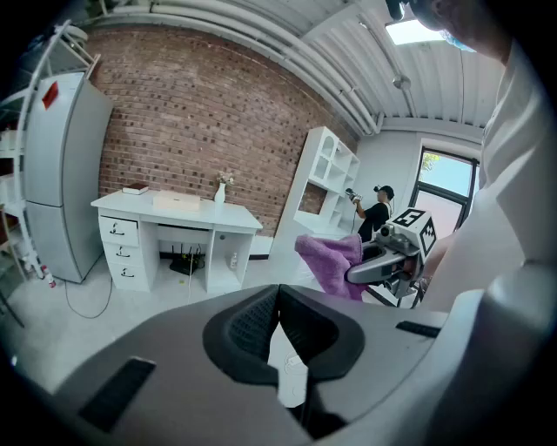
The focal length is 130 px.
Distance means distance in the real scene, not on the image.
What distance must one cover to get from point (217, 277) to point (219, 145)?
1.37 metres

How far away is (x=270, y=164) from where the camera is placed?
5.119ft

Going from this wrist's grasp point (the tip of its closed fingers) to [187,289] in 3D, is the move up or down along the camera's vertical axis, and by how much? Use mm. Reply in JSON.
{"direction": "down", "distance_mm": 615}

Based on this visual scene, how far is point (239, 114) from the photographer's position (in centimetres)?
114.5

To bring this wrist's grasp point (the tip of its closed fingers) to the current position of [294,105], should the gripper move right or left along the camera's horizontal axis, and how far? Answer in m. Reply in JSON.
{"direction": "right", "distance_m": 0.193}

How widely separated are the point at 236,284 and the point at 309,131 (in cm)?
215.0

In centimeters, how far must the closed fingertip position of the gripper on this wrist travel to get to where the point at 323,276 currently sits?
9.3

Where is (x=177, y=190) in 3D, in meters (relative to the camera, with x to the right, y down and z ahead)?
(-1.032, -0.322, 1.140)

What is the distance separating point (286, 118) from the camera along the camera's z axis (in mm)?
1408

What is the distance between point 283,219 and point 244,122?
1.31 meters

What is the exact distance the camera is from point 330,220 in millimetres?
2203

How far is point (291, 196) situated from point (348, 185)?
1127mm

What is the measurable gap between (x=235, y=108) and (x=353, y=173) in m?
2.01

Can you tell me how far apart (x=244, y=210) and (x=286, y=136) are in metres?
1.08

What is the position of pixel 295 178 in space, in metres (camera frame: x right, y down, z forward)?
(0.221, -0.588, 1.717)

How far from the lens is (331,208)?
2.05 meters

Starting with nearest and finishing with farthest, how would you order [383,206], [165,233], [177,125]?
1. [177,125]
2. [165,233]
3. [383,206]

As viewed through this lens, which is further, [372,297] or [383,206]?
[372,297]

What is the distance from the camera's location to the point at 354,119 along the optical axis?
68.33 inches

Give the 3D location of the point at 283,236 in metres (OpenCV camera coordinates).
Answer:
(0.060, 0.207, 1.838)

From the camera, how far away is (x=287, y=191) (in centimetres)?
185.0

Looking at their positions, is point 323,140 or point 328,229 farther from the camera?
point 328,229

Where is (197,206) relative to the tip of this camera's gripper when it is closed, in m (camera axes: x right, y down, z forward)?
(-0.607, -0.164, 0.775)

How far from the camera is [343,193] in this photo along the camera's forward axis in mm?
2073

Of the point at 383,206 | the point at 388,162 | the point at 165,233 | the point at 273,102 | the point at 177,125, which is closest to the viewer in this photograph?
the point at 177,125

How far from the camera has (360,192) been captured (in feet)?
7.26

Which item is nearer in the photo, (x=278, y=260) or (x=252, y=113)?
(x=252, y=113)
